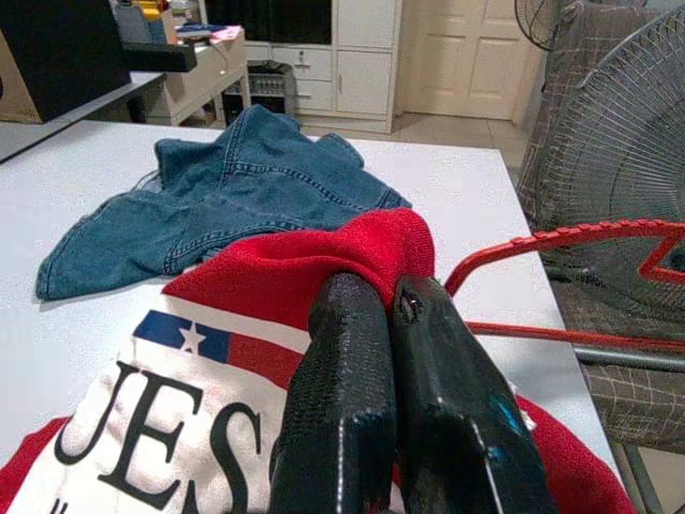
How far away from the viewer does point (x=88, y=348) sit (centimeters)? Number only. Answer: 34.3
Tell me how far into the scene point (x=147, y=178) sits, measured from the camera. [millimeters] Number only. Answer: 554
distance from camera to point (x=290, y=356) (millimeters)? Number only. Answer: 132
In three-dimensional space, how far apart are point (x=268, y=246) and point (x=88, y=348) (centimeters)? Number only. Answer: 29.6
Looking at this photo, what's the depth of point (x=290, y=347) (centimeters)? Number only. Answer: 13.1
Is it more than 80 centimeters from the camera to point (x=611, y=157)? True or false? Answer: false
